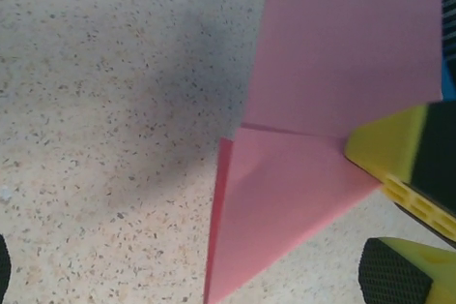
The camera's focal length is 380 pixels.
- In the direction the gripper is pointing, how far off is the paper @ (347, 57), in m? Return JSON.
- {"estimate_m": 0.135}
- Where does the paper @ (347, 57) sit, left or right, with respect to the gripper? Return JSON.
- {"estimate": "right"}
